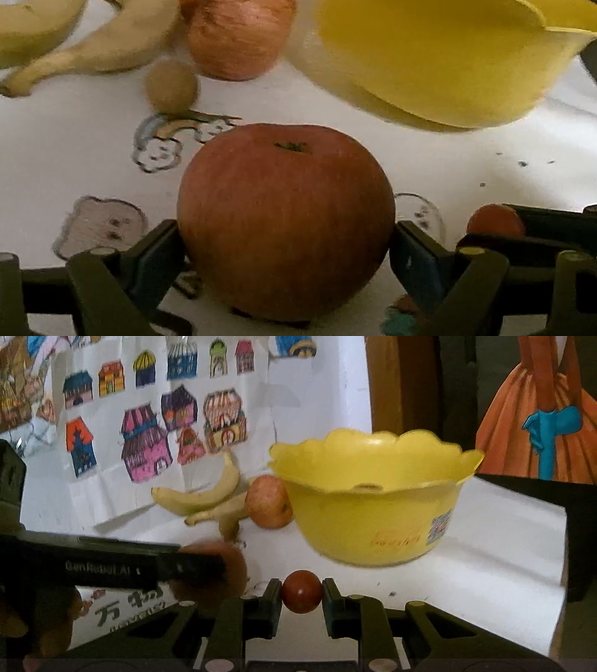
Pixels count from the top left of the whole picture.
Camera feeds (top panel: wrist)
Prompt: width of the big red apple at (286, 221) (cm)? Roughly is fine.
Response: Best guess: 6 cm.

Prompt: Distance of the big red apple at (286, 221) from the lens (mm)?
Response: 123 mm or so.

